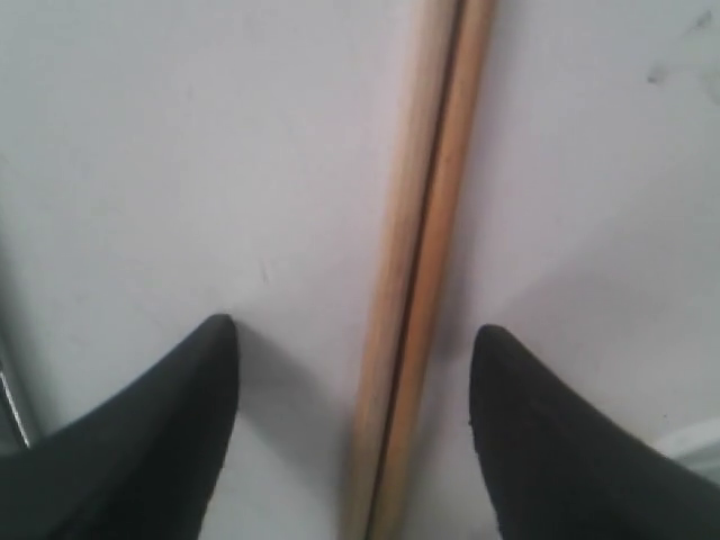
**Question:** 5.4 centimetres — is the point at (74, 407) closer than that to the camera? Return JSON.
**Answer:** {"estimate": false}

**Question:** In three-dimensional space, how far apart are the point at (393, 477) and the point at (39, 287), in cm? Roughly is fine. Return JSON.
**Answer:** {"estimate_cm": 9}

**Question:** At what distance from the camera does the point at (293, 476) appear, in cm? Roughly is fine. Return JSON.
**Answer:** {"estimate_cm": 15}

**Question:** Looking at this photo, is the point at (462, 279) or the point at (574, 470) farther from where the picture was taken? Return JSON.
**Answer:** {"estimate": "point at (462, 279)"}

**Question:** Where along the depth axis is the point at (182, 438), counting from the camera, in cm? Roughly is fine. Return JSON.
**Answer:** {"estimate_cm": 10}

